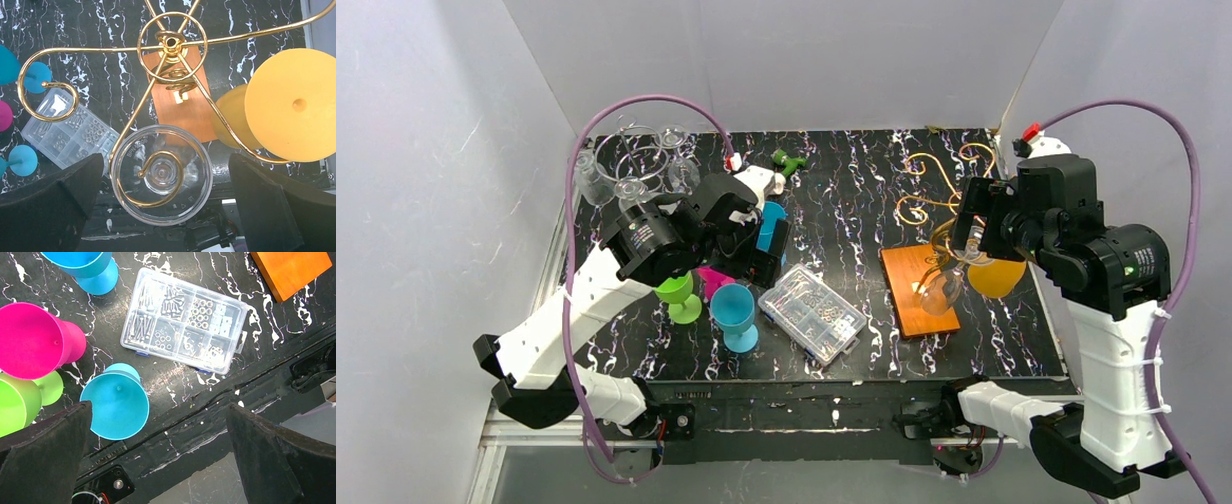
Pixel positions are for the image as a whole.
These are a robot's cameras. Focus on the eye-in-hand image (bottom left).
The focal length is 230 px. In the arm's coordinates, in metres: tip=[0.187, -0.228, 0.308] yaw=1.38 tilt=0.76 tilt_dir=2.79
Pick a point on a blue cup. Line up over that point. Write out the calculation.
Blue cup: pixel (117, 401)
Going straight down, the gripper lands at: (137, 369)
Error right in the image: about -0.037 m
Error up in the image: about -0.040 m
Image right, in the arm's axes = (cos(yaw), sin(yaw)) = (cos(1.38), sin(1.38)) = (0.190, 0.982)
Image up, in the arm's axes = (-sin(yaw), cos(yaw)) = (-0.982, 0.190)
Move = error right * image right + error up * image up = -0.037 * (0.190, 0.982) + (-0.040) * (-0.982, 0.190) = (0.032, -0.044) m
Target = tip + move = (0.187, -0.228) + (0.032, -0.044) = (0.219, -0.272) m
Distance to move = sqrt(0.032^2 + (-0.044)^2) = 0.054 m
Lined up to begin with (within 0.02 m)? 0.054 >= 0.02, so no
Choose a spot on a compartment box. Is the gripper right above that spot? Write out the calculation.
Compartment box: pixel (184, 320)
Going straight down, the gripper lands at: (137, 369)
Error right in the image: about 0.080 m
Error up in the image: about 0.088 m
Image right, in the arm's axes = (cos(yaw), sin(yaw)) = (cos(1.38), sin(1.38)) = (0.190, 0.982)
Image up, in the arm's axes = (-sin(yaw), cos(yaw)) = (-0.982, 0.190)
Move = error right * image right + error up * image up = 0.080 * (0.190, 0.982) + 0.088 * (-0.982, 0.190) = (-0.071, 0.095) m
Target = tip + move = (0.187, -0.228) + (-0.071, 0.095) = (0.116, -0.133) m
Distance to move = sqrt((-0.071)^2 + 0.095^2) = 0.119 m
Lined up (within 0.02 m)? 0.119 >= 0.02, so no
